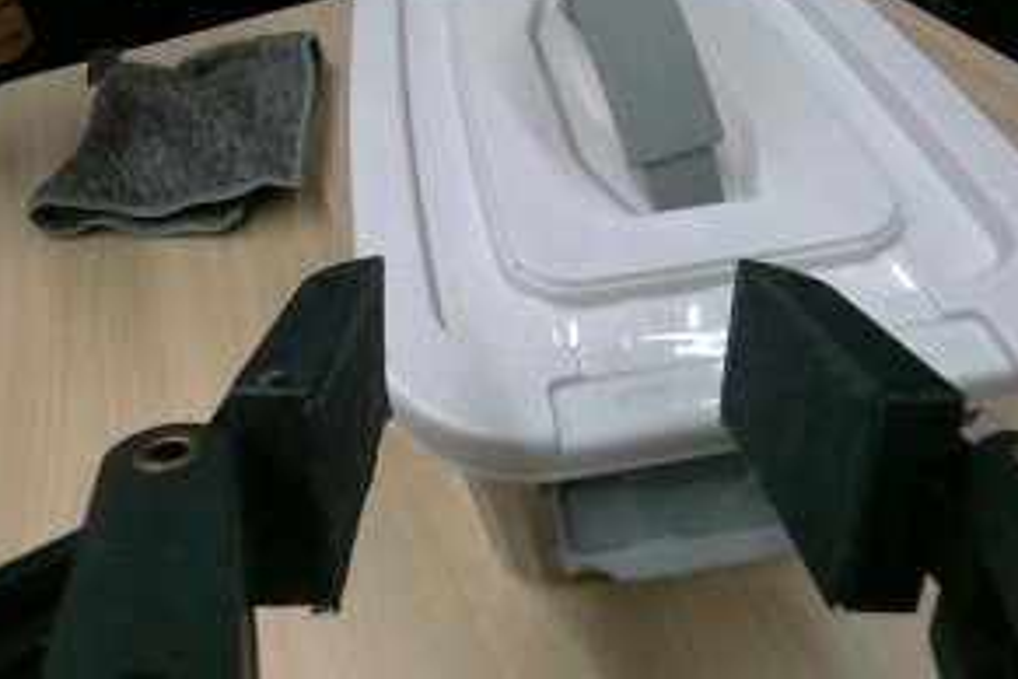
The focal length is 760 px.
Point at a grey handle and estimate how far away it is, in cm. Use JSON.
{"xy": [641, 33], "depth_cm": 19.1}
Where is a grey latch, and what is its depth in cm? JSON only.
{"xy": [669, 512], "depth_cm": 15.7}
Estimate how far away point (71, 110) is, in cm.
49.9
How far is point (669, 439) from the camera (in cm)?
15.0
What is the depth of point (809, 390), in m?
0.081
